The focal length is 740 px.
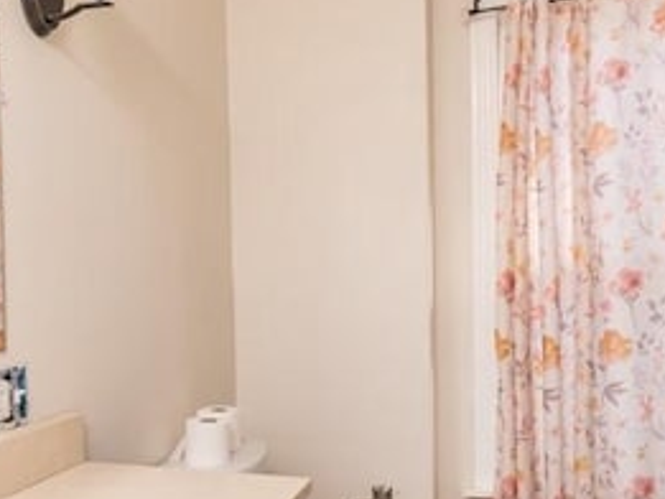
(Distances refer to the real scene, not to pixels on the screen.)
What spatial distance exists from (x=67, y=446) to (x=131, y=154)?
0.75 m

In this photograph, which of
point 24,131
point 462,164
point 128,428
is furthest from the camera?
point 462,164

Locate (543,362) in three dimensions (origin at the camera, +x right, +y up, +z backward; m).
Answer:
(0.68, -0.36, -2.31)

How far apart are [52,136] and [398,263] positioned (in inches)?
46.8

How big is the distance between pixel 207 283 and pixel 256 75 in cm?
74

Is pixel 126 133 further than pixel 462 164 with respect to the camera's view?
No

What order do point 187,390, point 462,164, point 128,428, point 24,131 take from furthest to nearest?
point 462,164
point 187,390
point 128,428
point 24,131

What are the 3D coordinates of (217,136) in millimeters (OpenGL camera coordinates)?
(-371, 368, -2457)

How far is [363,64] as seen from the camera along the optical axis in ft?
8.00

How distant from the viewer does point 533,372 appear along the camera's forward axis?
7.59ft

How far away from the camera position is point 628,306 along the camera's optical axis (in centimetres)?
228

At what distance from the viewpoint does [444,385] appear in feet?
8.25

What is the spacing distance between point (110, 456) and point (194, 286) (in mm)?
636

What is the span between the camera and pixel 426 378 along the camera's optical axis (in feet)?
7.79

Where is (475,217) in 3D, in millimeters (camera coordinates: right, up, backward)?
(489, 105, -2494)

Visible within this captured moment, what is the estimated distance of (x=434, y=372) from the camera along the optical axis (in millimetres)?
2464

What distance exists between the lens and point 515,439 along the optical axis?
233cm

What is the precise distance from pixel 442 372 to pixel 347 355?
343 mm

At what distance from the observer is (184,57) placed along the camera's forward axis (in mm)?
2213

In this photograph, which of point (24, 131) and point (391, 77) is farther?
point (391, 77)

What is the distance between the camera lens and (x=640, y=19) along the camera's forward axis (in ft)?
7.49

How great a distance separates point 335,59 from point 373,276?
73 centimetres
